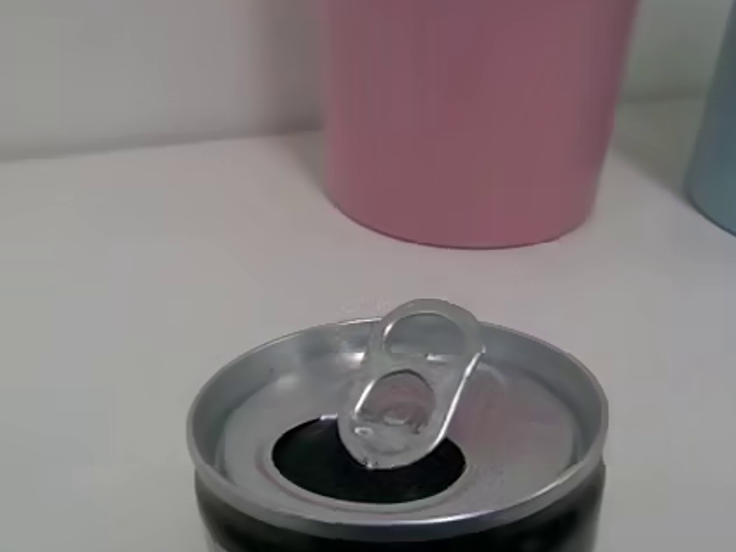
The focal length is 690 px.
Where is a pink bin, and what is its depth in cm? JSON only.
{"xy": [479, 0], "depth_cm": 26.7}
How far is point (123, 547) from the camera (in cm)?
19.2
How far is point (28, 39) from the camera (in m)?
0.370
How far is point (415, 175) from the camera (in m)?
0.317
